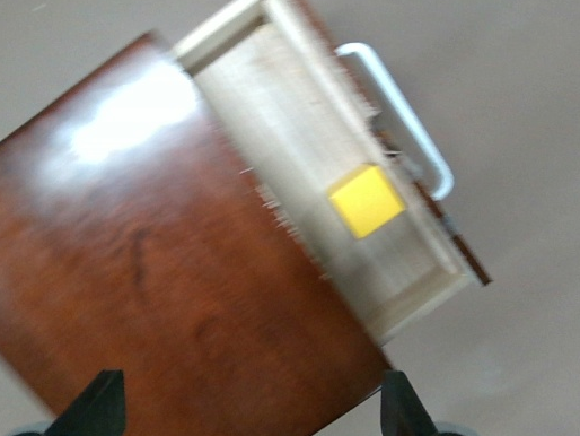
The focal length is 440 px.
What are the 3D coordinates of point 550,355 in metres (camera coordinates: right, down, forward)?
(0.362, 0.191, 0.612)

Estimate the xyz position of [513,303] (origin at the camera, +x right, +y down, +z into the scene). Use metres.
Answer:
(0.303, 0.115, 0.596)

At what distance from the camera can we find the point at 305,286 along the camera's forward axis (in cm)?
35.6

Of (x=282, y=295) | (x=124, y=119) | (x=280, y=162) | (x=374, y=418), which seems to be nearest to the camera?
(x=124, y=119)

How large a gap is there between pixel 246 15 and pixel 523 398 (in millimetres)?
617

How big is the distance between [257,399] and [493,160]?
41.1 centimetres

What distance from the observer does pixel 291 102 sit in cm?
41.4

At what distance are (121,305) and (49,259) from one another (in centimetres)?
6.6

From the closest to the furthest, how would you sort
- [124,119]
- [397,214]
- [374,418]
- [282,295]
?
[124,119], [282,295], [397,214], [374,418]

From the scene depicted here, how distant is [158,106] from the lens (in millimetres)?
324

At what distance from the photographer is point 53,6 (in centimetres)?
49.2

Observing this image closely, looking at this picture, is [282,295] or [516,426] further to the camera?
[516,426]

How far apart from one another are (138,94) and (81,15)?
0.852ft

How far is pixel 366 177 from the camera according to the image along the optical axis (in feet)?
1.27

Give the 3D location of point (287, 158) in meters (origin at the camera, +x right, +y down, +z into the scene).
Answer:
(-0.003, -0.057, 0.423)

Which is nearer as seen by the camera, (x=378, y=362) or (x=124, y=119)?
(x=124, y=119)

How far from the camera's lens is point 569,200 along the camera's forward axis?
0.57 m

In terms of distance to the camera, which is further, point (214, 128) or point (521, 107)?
point (521, 107)

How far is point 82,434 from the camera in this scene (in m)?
0.12

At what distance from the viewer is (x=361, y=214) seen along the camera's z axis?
0.39 m

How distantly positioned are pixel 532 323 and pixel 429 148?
1.113 ft

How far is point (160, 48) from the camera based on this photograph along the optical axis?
0.32 meters

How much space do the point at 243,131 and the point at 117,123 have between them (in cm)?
12.5
